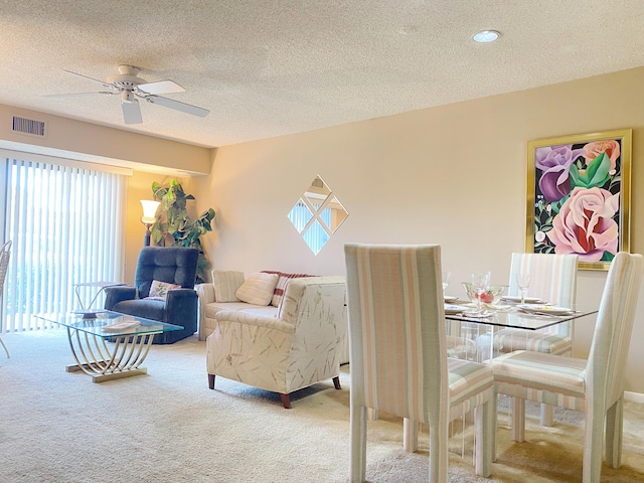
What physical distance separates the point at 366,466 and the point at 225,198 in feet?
15.7

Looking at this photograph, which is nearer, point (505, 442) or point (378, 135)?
point (505, 442)

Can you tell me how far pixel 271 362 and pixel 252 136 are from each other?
11.7ft

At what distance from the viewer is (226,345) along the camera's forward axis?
10.8 ft

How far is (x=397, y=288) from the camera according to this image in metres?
1.87

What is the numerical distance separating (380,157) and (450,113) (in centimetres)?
84

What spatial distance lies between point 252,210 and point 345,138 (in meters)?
1.70

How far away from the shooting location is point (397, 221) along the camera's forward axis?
185 inches

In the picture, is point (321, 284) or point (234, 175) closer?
point (321, 284)

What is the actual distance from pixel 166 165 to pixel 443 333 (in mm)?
5235

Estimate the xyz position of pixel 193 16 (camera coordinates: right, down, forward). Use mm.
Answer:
(-765, -1341, 2758)

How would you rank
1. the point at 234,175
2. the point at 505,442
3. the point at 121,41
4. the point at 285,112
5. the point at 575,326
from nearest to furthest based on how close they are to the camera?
the point at 505,442 → the point at 121,41 → the point at 575,326 → the point at 285,112 → the point at 234,175

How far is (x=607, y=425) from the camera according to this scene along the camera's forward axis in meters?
2.33

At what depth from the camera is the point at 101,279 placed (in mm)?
6141

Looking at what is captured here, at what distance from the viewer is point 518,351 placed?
2643 mm

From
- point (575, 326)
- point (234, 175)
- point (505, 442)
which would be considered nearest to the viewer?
point (505, 442)

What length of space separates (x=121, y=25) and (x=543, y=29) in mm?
2615

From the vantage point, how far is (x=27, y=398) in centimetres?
309

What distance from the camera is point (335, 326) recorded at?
133 inches

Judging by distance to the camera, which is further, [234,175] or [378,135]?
[234,175]

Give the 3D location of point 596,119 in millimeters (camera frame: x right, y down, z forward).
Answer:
(2144, -956, 3617)

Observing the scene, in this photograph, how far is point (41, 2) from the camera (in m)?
2.61

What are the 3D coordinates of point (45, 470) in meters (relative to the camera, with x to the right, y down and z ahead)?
(-1.27, 1.05, 2.12)
